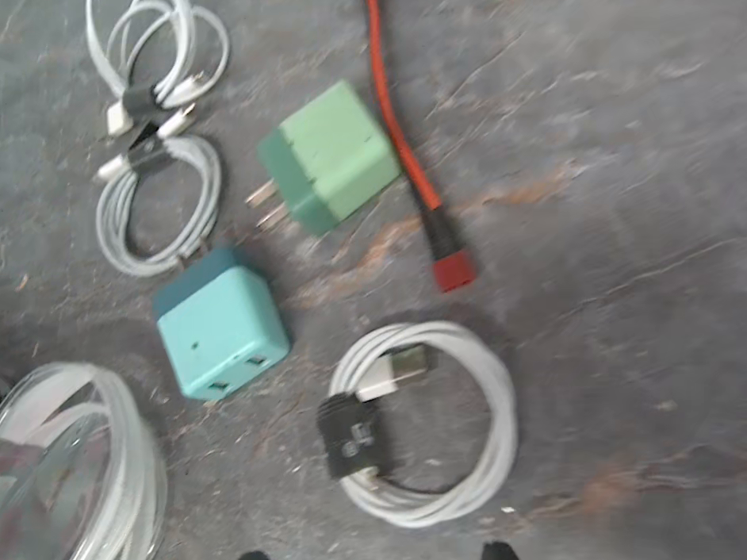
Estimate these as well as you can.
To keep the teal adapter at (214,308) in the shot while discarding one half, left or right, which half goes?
right

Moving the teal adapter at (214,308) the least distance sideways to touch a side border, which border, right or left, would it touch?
left

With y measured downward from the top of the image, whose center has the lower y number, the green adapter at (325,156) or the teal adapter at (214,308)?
the green adapter

